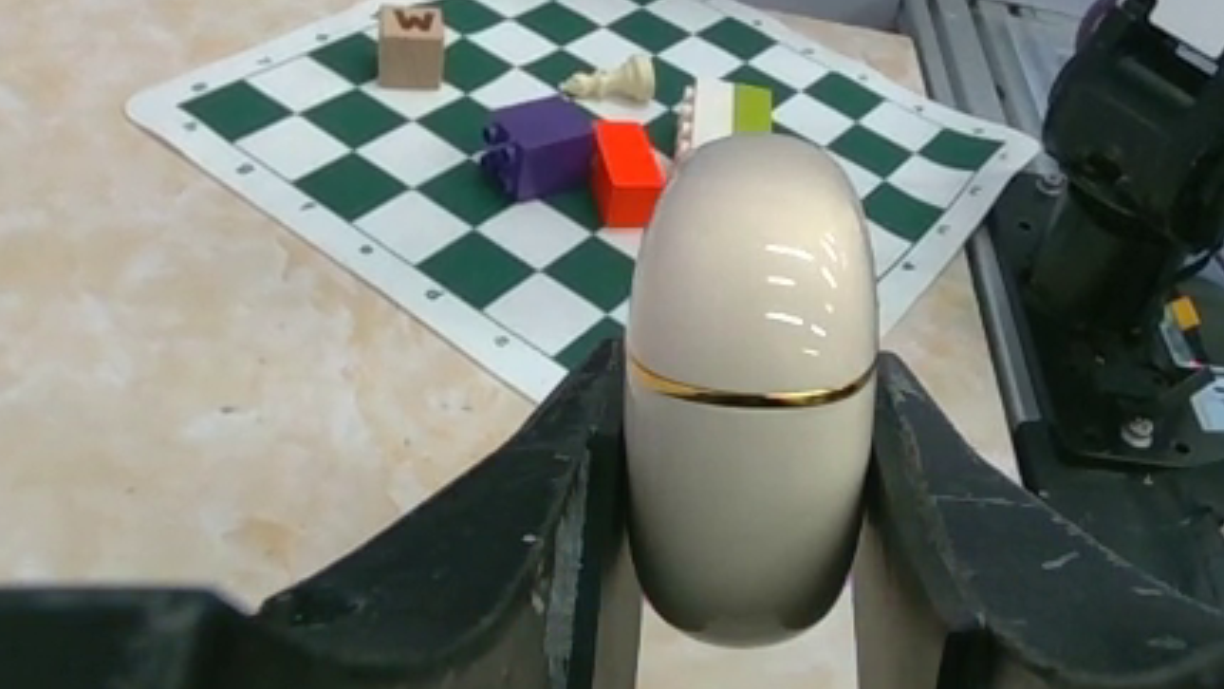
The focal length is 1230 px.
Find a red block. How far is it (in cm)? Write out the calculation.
Position in the image: (627, 172)
Edges: (629, 123), (629, 226)
Apparent span = 226 - 123 = 103 px
True span ~ 4.9 cm
Distance = focal length * true span / apparent span = 1230 * 4.9 / 103 = 58.5 cm
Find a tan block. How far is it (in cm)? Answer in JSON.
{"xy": [408, 24], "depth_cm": 60.6}
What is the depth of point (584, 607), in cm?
8.9
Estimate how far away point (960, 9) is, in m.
0.816
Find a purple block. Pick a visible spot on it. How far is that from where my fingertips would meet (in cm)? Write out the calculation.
Where the fingertips would meet: pixel (742, 382), depth ~ 14.9 cm
Purple block: pixel (533, 158), depth ~ 54.8 cm
Forward = object depth - fingertip depth = 54.8 - 14.9 = 39.9 cm
Right of the fingertips ~ -9.3 cm
Down from the fingertips ~ -4.8 cm
Total distance = sqrt(forward**2 + right**2 + down**2) = sqrt(39.9**2 + (-9.3)**2 + (-4.8)**2) = 41.2 cm
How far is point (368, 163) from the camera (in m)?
0.560
